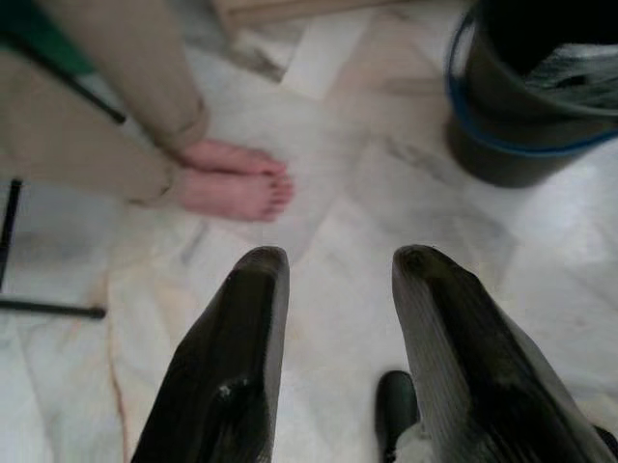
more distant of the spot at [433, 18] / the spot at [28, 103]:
The spot at [433, 18]
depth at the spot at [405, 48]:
85 centimetres
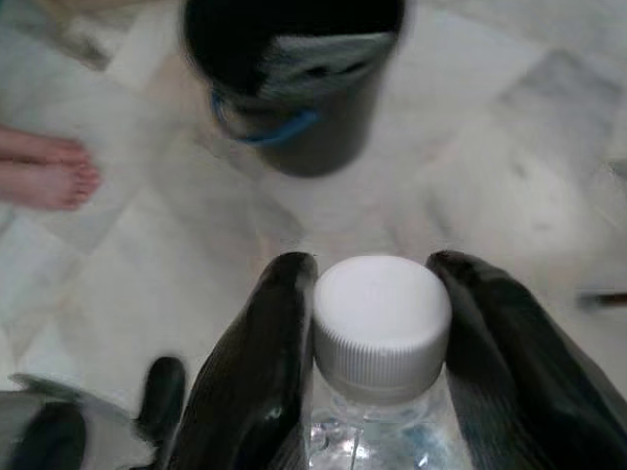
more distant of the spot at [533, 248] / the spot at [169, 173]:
The spot at [169, 173]
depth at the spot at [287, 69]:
53 centimetres
